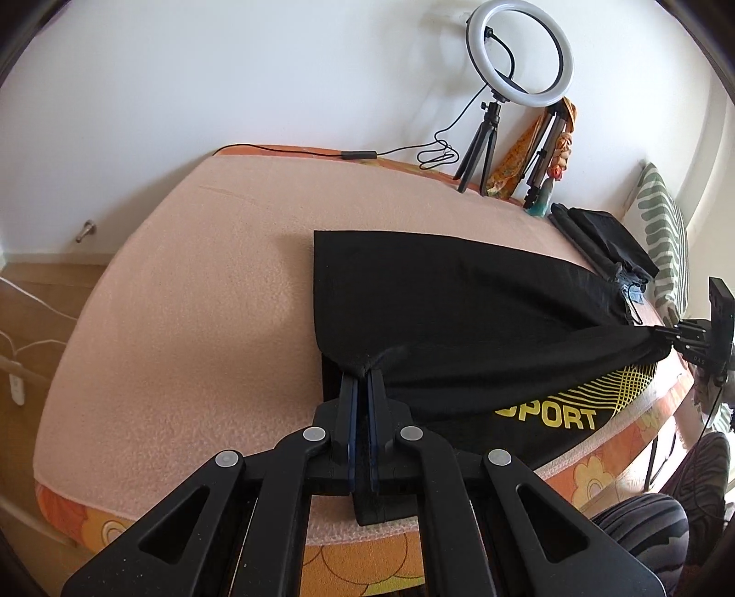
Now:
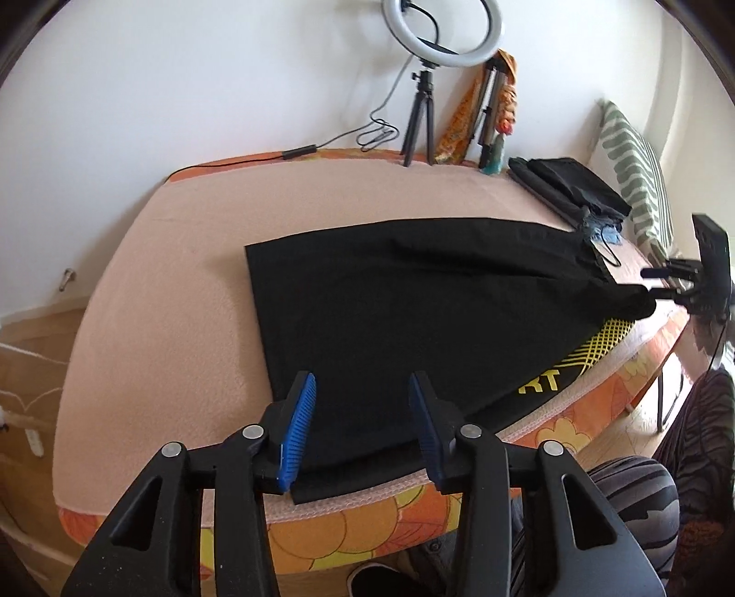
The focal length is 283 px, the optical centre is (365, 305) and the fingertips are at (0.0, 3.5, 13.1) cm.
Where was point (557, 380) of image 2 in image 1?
[595, 420]
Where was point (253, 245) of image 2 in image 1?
[321, 231]
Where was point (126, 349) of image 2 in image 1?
[155, 315]
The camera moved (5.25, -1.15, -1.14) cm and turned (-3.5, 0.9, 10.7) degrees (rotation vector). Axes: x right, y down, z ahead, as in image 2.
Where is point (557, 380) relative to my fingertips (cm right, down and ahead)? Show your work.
In image 1: (595, 420)
Lens distortion: too large to triangulate
Estimated depth ≈ 19.5 cm
Right of the camera ≈ 16.4 cm
Down from the camera ≈ 6.5 cm
From the fingertips = (right, down, depth) - fingertips = (16.4, 6.5, 19.5) - (0.0, 3.5, 13.1) = (16.4, 3.0, 6.4) cm
Between the fingers? no
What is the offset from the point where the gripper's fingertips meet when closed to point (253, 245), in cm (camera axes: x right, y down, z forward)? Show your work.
In image 1: (321, 231)
Lens distortion: too large to triangulate
Estimated depth ≈ 26.7 cm
Right of the camera ≈ -11.4 cm
Down from the camera ≈ -6.1 cm
From the fingertips = (right, down, depth) - fingertips = (-11.4, -6.1, 26.7) - (0.0, 3.5, 13.1) = (-11.4, -9.6, 13.6) cm
Between the fingers? no
